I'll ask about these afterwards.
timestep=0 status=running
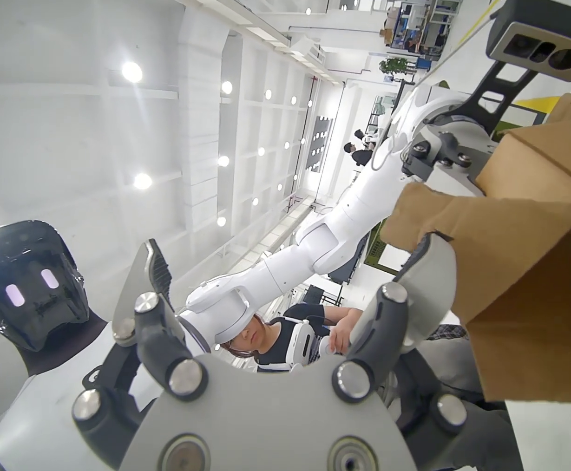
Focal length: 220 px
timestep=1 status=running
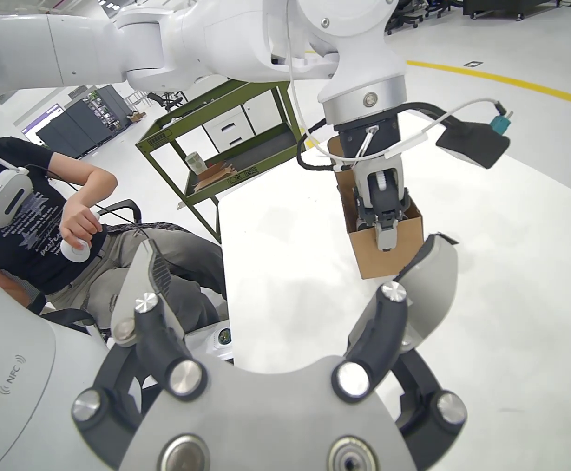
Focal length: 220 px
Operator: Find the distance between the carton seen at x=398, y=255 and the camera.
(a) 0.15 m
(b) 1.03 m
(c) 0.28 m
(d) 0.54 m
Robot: c
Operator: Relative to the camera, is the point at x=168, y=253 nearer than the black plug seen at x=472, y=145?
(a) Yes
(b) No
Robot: b
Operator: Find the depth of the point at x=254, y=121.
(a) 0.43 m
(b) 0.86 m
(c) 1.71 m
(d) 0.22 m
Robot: c
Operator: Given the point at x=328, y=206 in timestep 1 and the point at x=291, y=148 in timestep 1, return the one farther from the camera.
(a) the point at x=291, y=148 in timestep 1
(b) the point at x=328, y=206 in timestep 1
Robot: a
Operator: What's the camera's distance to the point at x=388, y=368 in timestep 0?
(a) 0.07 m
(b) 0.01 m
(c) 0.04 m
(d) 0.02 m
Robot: a
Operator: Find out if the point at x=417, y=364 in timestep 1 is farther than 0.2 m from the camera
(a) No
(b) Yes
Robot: a
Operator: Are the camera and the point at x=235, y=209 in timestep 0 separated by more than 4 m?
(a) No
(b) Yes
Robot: b
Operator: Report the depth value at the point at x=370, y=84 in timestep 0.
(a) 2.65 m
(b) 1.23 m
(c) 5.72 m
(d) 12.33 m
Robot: c
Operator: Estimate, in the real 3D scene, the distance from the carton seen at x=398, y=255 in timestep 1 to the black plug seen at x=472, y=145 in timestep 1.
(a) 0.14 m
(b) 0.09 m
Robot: a
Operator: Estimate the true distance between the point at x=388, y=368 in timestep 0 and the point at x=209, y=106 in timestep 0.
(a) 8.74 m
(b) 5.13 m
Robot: b
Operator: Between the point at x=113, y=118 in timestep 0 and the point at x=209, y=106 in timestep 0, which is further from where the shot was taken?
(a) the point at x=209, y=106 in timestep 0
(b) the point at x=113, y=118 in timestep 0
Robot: a
